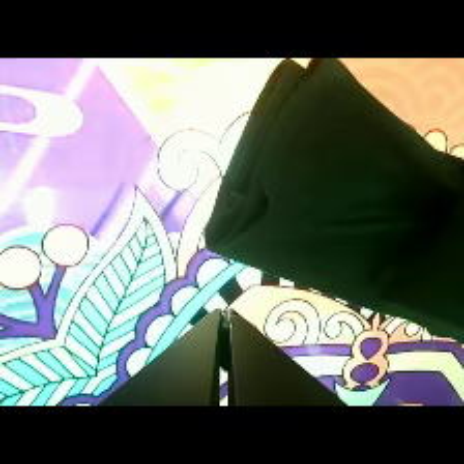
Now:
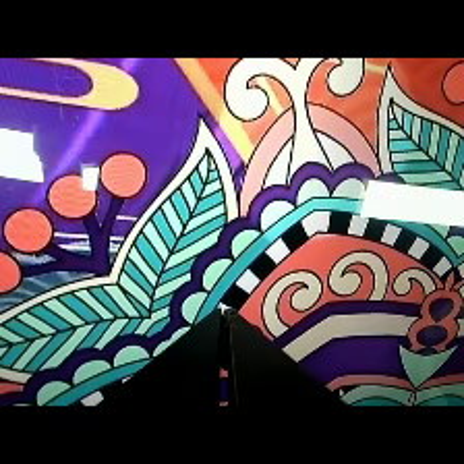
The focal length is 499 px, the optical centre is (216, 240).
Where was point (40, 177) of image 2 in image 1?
out of view
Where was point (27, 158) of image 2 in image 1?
out of view
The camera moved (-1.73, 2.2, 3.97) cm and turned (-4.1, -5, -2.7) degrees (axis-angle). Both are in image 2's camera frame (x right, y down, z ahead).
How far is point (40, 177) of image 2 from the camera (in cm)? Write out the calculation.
In image 1: out of view, so can't triangulate
Depth ≈ 40.9 cm
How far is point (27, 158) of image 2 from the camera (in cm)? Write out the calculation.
In image 1: out of view, so can't triangulate
Depth ≈ 40.1 cm
